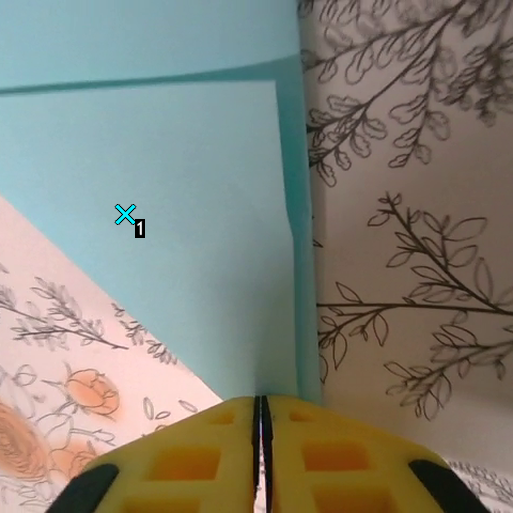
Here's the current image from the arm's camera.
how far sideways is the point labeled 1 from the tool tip I'd say 1.2 inches to the left.
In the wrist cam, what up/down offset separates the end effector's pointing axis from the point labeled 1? Offset is 1.6 inches up.
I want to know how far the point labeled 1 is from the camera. Roughly 3.6 inches from the viewpoint.
